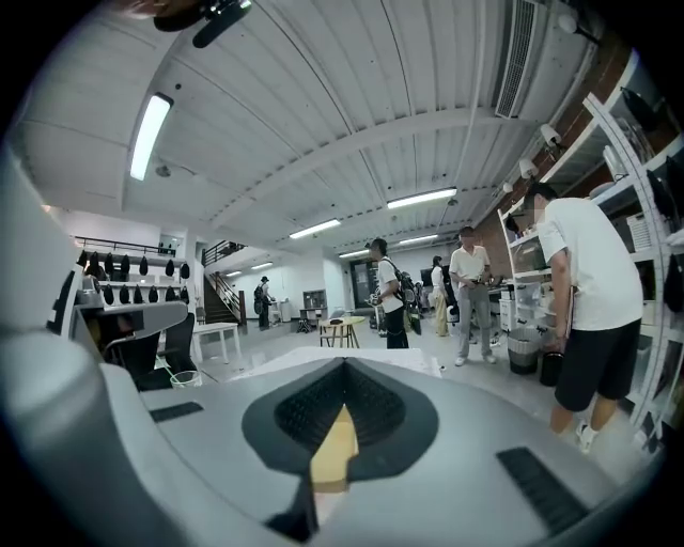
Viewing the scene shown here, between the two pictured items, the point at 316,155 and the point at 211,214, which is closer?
the point at 316,155

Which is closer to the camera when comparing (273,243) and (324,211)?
(324,211)

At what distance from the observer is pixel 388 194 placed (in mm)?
3135

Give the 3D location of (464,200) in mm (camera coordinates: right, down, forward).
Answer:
(2977, -1870, 3250)

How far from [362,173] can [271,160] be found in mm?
1443

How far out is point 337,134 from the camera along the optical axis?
1626 mm

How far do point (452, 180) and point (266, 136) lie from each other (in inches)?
129.42

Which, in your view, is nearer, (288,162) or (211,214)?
(288,162)

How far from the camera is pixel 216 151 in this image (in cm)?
143.1

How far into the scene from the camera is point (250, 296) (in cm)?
594.4

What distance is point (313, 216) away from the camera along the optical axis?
3703mm

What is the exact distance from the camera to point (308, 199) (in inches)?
117.64

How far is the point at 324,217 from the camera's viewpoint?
3.82m

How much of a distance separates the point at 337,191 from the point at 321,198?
0.36 meters

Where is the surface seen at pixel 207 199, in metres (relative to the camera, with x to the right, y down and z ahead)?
(-2.508, -1.405, 2.279)

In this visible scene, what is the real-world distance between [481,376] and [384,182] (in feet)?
10.80

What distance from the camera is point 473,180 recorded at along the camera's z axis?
2529 millimetres
